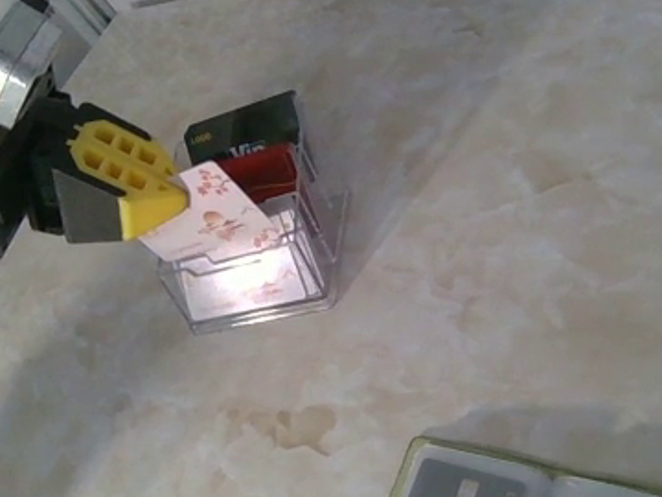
Input: camera to the spot at pixel x=368, y=199 distance pls
(in cm)
Output: Close to 47.1 centimetres.
Input: camera to the spot at pixel x=81, y=409 distance pls
(in cm)
Output: Close to 49.1 centimetres.
Input: camera to the spot at pixel x=225, y=297 distance pls
(in cm)
Output: Close to 45.5 centimetres.
